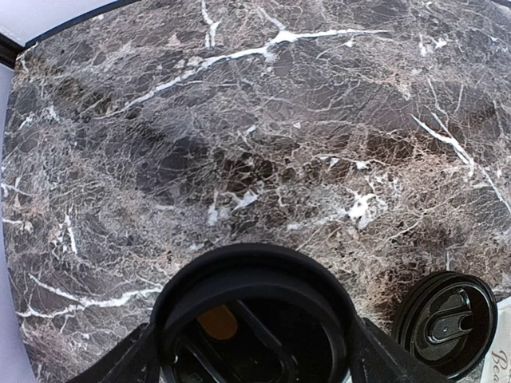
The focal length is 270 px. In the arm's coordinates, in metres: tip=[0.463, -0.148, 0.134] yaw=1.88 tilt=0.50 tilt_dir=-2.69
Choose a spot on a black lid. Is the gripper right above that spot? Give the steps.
Black lid: pixel (445, 318)
Where the gripper would land: (255, 337)
Offset right in the image: about 0.145 m
Offset up in the image: about -0.042 m (measured in the arm's xy plane; from this camera angle, the point appears above the landing spot)
Image right, in the arm's axes = (cos(yaw), sin(yaw)) = (cos(1.88), sin(1.88)) = (-0.304, 0.953)
Image up, in the arm's axes = (-sin(yaw), cos(yaw)) = (-0.953, -0.304)
Move = offset right * image right + offset up * image up = 0.145 * (-0.304, 0.953) + (-0.042) * (-0.953, -0.304) = (-0.004, 0.151) m
New position = tip + move = (0.463, -0.148) + (-0.004, 0.151) = (0.459, 0.003) m
Length of the move = sqrt((-0.004)^2 + 0.151^2) = 0.151 m
Lined up (within 0.02 m)? 0.151 >= 0.02, so no
